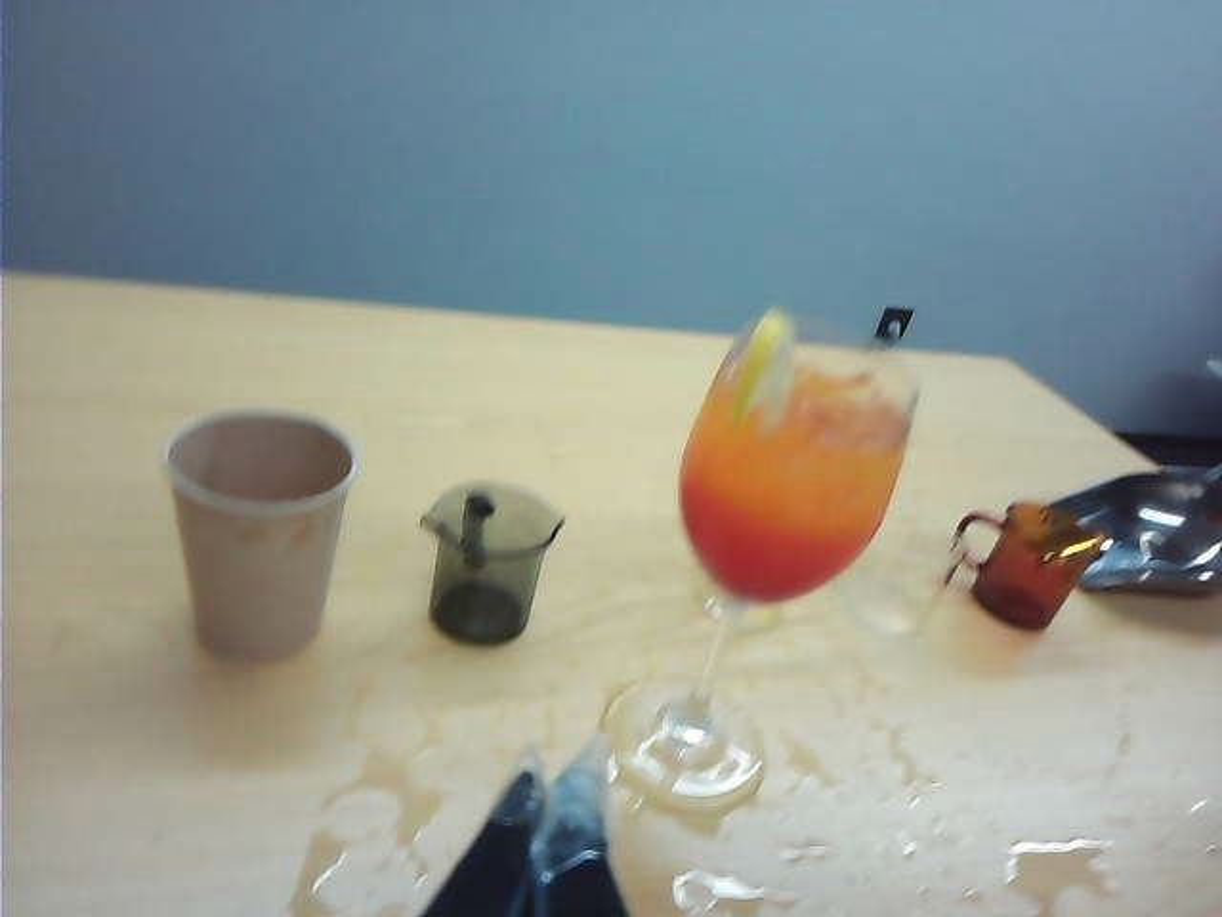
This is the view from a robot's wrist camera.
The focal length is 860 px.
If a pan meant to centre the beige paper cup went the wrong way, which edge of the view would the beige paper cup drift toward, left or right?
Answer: left
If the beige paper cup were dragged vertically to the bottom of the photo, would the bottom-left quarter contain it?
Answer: yes
